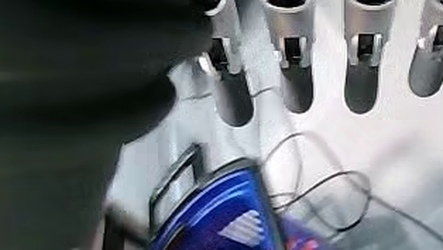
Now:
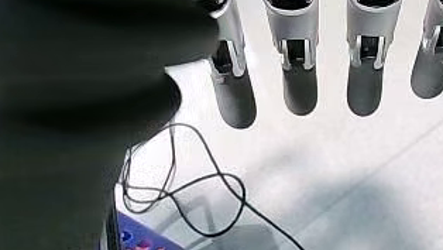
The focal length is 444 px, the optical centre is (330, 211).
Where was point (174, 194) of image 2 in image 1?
[305, 195]
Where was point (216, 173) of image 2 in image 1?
[340, 171]
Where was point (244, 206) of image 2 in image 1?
[371, 199]
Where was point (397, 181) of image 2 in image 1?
out of view
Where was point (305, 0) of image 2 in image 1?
on the gripper
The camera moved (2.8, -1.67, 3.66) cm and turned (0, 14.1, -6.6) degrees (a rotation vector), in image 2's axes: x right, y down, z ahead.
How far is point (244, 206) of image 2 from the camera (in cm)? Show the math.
Match in image 1: (371, 199)
Lens distortion: small
Corrected for the turn = (371, 199) rotated by (0, -14.1, 6.6) degrees = (262, 197)
Shift in x = 262 - 244 = 18 px
Pixels from centre = 262 - 330 = -68 px
Depth = (focal length * move right - pixels from centre * move ahead) / shift = (444 * 2.8 - (-68) * 3.66) / 18 = (1243.2 - (-248.88)) / 18 = 1492.08 / 18 = 82.9 cm
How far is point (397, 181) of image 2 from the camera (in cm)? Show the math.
Match in image 1: out of view, so can't triangulate
Depth by eye ~ 71.3 cm
